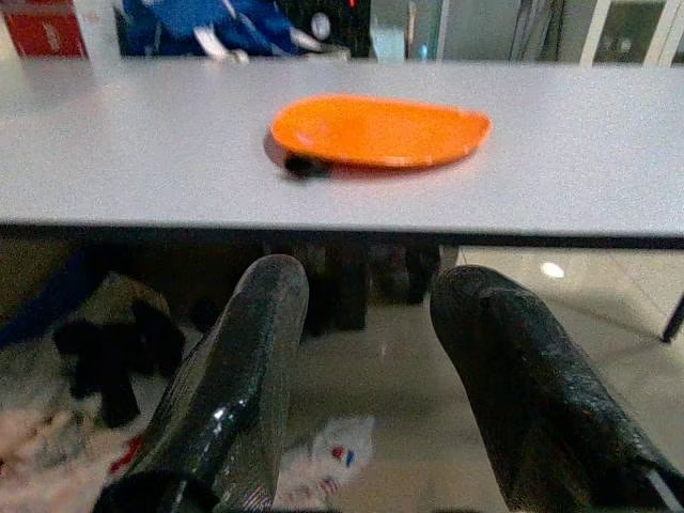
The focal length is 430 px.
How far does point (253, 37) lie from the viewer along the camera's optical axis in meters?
0.986

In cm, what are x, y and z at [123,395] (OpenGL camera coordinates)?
(-36.6, -24.0, -72.1)

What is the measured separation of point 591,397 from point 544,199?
0.309 meters

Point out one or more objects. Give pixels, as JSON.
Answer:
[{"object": "plate", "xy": [374, 130]}]

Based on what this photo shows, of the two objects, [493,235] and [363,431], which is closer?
[493,235]

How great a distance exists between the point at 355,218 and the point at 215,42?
0.832m

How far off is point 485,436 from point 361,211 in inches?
9.65

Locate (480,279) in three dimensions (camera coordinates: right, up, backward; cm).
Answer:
(2.8, -0.5, -8.6)

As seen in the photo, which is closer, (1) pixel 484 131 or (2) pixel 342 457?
(1) pixel 484 131

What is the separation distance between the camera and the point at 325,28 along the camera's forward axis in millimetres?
1120

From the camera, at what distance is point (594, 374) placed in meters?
0.061

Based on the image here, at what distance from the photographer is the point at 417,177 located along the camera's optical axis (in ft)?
1.210

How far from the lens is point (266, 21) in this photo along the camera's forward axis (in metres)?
1.006

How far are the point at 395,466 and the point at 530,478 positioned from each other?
89.9 cm

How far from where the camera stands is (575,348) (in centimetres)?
6.5

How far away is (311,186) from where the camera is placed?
0.349m

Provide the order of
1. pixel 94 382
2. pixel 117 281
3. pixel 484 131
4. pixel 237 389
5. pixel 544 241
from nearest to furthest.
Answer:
pixel 237 389
pixel 544 241
pixel 484 131
pixel 94 382
pixel 117 281

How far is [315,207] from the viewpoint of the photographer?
0.319m
